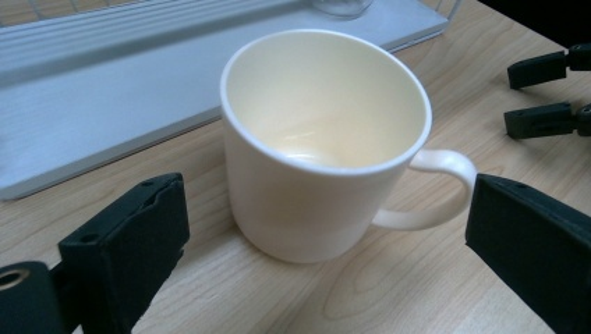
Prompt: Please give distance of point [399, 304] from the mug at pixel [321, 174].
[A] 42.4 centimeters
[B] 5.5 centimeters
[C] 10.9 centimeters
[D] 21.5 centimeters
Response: [C]

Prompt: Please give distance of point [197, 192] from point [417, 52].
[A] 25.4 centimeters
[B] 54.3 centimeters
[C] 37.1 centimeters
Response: [A]

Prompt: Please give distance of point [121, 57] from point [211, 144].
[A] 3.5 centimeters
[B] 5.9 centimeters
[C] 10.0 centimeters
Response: [C]

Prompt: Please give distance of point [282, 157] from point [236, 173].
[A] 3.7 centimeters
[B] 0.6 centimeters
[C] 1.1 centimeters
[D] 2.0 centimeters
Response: [A]

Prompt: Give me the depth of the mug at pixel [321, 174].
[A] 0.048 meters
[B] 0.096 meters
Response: [B]

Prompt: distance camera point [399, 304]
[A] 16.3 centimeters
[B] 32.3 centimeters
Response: [A]

